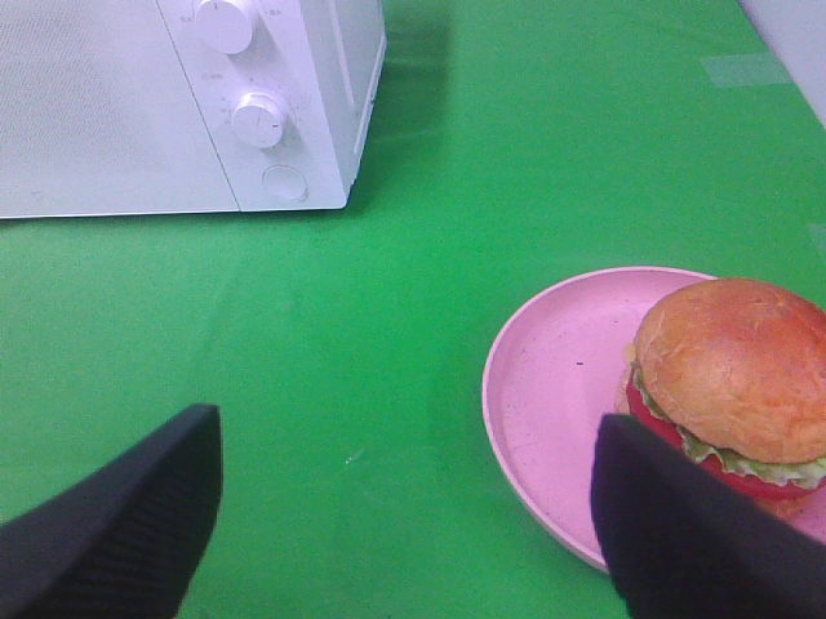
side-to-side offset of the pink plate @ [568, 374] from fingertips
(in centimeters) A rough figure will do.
right: 10
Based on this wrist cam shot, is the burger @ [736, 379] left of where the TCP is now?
no
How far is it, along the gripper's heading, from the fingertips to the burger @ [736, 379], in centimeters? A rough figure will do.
15
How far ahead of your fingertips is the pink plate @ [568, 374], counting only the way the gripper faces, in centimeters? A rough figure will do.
26
